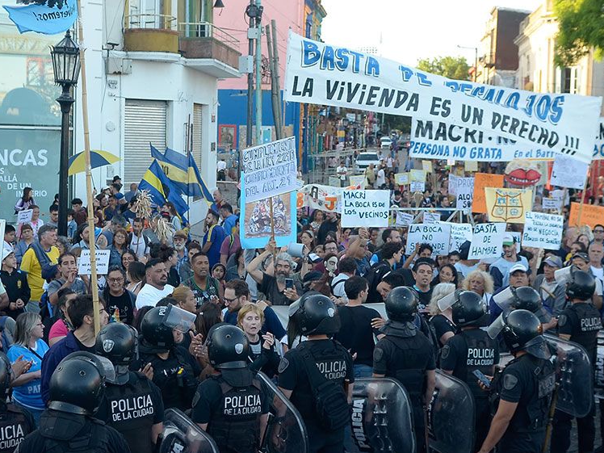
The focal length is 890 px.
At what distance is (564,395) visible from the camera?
779 centimetres

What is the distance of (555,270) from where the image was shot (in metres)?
10.9

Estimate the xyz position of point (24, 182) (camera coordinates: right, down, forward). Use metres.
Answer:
(-6.63, -1.06, 21.11)

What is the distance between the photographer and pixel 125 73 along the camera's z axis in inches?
967

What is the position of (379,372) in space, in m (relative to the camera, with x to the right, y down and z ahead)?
(0.59, 1.12, 6.85)

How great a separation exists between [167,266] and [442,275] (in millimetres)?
3146

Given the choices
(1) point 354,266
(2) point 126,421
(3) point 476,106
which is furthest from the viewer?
(3) point 476,106

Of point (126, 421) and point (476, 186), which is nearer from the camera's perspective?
point (126, 421)

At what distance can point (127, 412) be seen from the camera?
17.6ft

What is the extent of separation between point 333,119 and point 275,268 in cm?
6330

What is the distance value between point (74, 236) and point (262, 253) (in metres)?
5.64

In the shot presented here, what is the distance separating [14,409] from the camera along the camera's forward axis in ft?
16.6

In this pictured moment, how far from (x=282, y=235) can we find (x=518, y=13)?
68696 millimetres

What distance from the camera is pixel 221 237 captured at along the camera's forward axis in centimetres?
1347

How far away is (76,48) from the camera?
41.4 feet

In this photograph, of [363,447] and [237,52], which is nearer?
[363,447]

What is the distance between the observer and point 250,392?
5.74m

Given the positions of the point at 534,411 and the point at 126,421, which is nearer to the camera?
the point at 126,421

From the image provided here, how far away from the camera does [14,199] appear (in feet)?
68.6

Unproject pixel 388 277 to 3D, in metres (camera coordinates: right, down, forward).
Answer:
(0.84, 0.49, 8.65)

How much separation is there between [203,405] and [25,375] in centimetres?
143

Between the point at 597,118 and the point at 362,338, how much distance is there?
7.39 meters

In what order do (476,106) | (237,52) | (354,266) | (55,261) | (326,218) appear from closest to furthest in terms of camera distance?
(354,266) → (55,261) → (476,106) → (326,218) → (237,52)
